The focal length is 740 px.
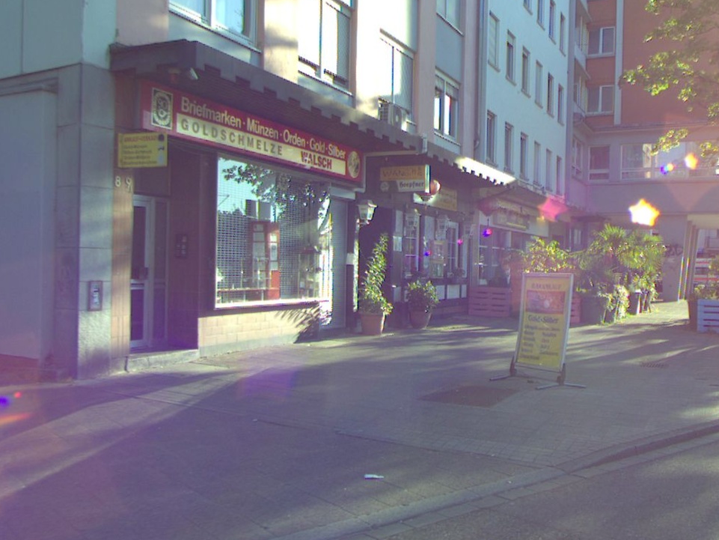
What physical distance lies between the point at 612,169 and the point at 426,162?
2271 cm

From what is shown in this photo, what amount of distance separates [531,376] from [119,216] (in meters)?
5.71

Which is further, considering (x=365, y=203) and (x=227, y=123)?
(x=365, y=203)

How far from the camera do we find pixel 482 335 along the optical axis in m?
15.0

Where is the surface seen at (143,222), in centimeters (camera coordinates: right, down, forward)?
(-305, -64, 1046)

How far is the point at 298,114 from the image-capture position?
11.8 m

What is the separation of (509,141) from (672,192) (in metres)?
13.8

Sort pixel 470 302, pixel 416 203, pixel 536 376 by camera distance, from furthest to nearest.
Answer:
pixel 470 302 > pixel 416 203 > pixel 536 376

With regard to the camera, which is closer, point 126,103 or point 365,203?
point 126,103

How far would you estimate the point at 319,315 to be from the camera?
45.0 ft

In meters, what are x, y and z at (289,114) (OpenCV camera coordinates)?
(-1.11, -2.40, 11.86)

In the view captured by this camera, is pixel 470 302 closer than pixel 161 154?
No

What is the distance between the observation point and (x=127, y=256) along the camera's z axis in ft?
30.6

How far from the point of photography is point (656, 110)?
117 feet

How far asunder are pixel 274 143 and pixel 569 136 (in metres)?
23.6

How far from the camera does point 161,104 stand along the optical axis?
9.55 metres

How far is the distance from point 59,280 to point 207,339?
2.51m

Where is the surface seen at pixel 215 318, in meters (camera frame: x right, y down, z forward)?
(-2.14, 0.70, 11.00)

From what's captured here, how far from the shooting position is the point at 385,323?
1631 cm

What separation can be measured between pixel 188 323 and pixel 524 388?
4866 mm

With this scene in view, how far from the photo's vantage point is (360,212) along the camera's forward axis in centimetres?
1465

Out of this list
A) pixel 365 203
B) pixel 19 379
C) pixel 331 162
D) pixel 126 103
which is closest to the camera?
pixel 19 379

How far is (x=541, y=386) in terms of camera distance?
9.11 m
